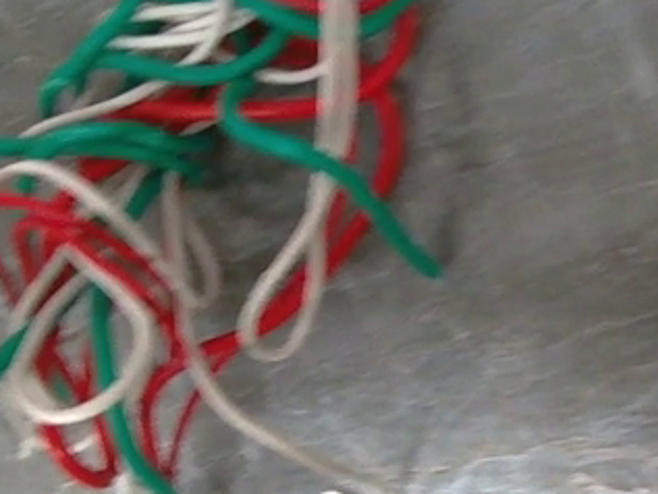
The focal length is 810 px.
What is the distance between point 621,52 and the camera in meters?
0.12

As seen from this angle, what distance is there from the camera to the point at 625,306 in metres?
0.12

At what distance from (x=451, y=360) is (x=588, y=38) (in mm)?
59

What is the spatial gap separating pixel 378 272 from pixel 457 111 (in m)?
0.03

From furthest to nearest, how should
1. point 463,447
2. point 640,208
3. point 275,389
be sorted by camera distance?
point 275,389 > point 463,447 > point 640,208

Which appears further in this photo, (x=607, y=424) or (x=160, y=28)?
(x=160, y=28)

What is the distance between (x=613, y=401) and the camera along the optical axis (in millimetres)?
128

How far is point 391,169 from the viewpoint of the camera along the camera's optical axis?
0.464 ft

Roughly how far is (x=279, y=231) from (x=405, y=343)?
3.3 centimetres

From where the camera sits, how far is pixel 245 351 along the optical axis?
16.5 centimetres

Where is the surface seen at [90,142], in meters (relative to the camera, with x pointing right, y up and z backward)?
(-0.039, 0.017, -0.145)

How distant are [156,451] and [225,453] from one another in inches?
0.53

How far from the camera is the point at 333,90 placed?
13.2 cm

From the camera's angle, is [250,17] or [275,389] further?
[275,389]

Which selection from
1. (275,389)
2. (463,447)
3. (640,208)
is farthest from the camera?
(275,389)

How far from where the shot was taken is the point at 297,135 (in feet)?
0.49

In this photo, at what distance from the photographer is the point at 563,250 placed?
0.427ft

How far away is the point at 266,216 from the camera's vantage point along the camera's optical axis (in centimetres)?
15.9

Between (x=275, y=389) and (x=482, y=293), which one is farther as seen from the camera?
(x=275, y=389)

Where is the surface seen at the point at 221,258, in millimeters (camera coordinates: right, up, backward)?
(-21, -3, -166)

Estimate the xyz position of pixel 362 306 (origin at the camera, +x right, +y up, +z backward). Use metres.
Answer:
(0.006, -0.011, -0.151)

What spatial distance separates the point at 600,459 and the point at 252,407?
7.1cm

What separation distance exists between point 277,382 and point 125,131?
5.4 cm
